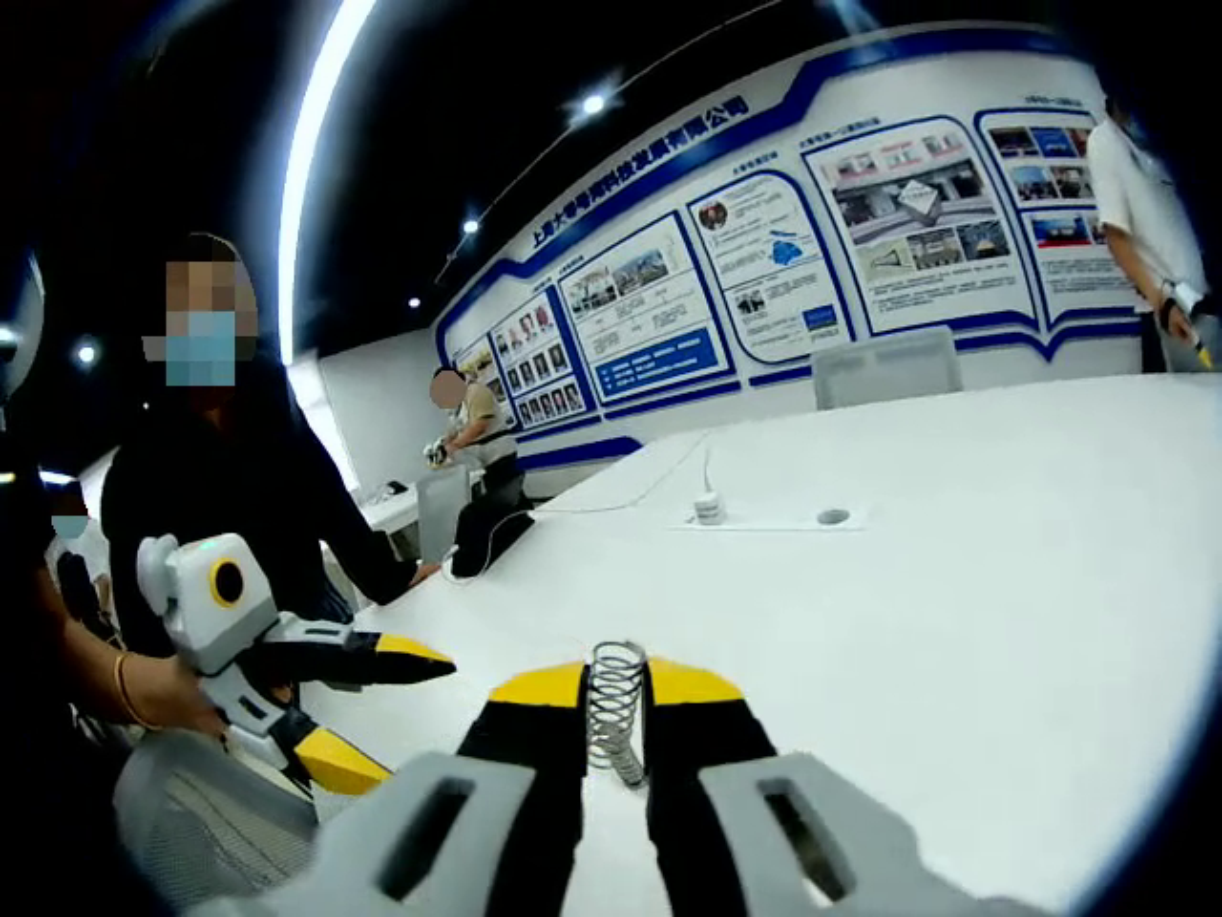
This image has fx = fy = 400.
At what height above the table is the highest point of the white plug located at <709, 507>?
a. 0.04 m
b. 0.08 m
a

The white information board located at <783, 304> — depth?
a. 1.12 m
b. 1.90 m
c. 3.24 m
b

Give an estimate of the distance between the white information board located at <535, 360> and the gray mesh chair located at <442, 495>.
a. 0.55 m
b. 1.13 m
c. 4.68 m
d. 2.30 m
d

